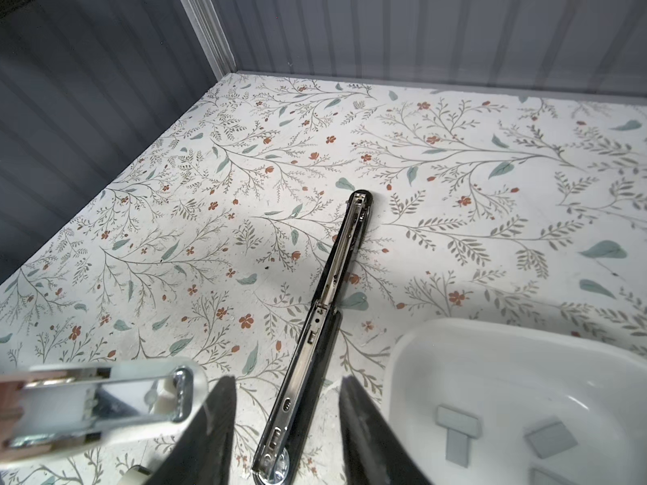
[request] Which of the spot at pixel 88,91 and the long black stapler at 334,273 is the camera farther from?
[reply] the spot at pixel 88,91
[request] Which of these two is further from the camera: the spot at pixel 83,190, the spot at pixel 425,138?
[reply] the spot at pixel 83,190
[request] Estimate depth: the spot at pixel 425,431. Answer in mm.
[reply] 227 mm
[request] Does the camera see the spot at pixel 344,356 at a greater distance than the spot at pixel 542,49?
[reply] no
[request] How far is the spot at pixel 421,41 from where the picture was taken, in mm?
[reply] 455 mm
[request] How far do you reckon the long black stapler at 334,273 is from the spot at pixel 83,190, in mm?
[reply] 582 mm
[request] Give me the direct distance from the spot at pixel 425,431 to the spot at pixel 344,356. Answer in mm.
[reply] 80 mm
